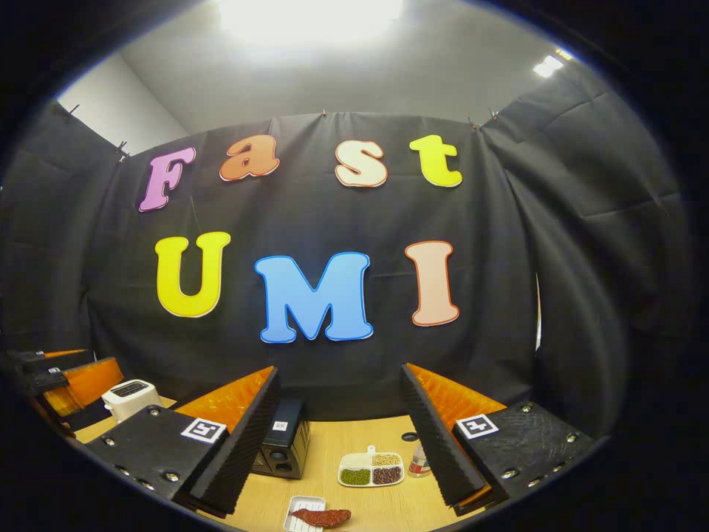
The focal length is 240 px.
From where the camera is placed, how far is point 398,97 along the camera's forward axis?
1481 mm

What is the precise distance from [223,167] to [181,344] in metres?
0.709

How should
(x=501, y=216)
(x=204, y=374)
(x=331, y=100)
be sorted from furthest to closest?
(x=331, y=100), (x=501, y=216), (x=204, y=374)

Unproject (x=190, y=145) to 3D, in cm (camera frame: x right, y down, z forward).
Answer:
(-65.9, -57.5, 67.7)

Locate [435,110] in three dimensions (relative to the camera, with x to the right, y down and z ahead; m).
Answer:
(0.758, -1.567, 1.578)

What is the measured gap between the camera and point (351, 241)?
2.277 ft

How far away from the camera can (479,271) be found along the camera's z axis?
27.81 inches

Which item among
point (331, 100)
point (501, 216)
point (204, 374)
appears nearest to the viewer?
point (204, 374)

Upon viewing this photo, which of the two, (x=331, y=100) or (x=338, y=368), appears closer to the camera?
(x=338, y=368)

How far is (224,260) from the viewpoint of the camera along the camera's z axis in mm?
635

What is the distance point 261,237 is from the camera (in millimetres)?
660

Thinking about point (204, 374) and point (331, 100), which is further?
point (331, 100)

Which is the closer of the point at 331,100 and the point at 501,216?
the point at 501,216

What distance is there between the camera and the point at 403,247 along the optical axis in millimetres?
709

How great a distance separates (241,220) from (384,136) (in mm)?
633

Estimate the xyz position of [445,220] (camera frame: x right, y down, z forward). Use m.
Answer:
(0.306, -0.171, 0.734)

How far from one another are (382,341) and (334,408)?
290 millimetres

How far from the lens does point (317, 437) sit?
1.681ft

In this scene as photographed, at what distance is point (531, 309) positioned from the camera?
64.1 centimetres

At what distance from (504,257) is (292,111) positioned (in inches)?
80.61

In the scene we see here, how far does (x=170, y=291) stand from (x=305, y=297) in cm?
45.7

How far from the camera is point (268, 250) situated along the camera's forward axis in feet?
2.157

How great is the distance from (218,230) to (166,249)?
0.217 m
